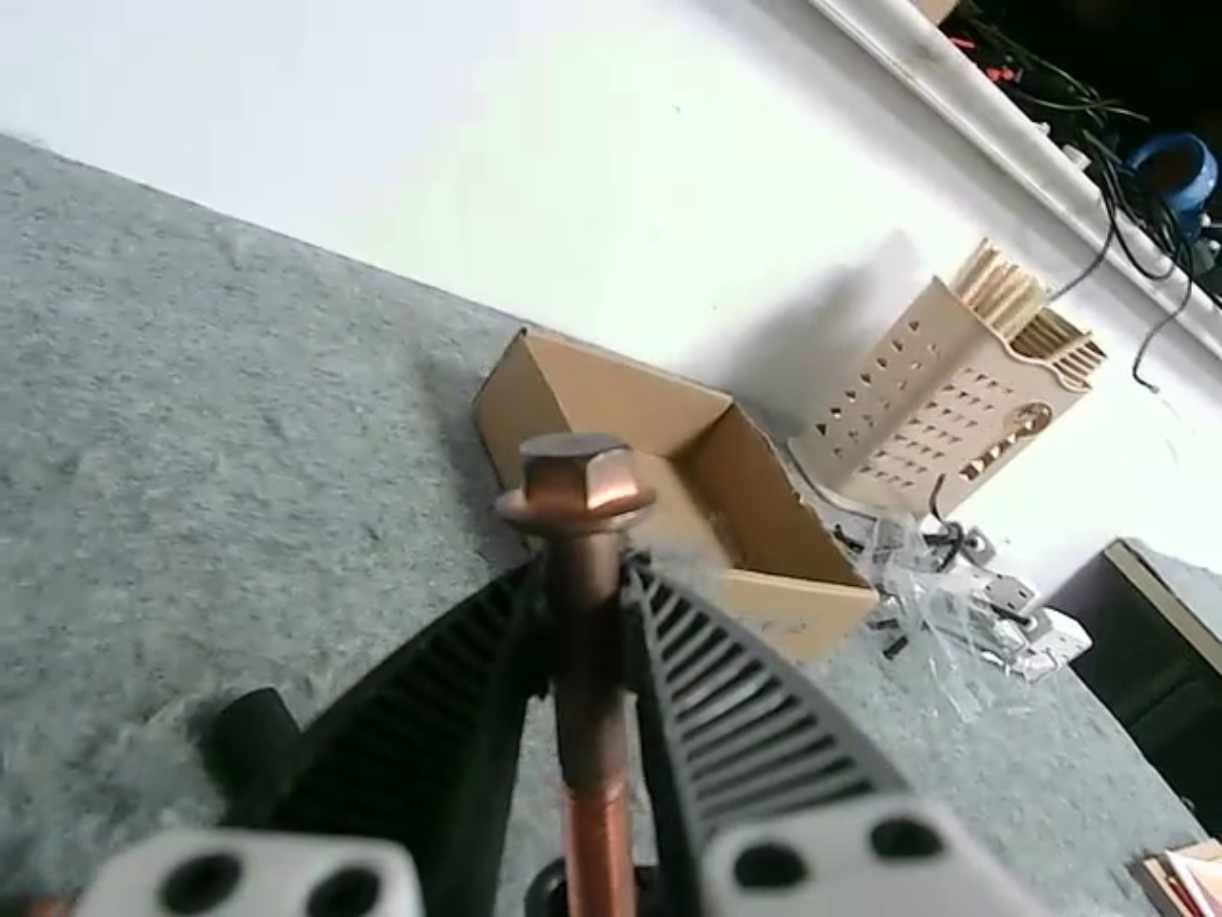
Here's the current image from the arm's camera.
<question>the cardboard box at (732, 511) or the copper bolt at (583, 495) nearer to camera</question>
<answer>copper bolt</answer>
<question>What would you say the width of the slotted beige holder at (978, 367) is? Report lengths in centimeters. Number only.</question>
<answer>20.9</answer>
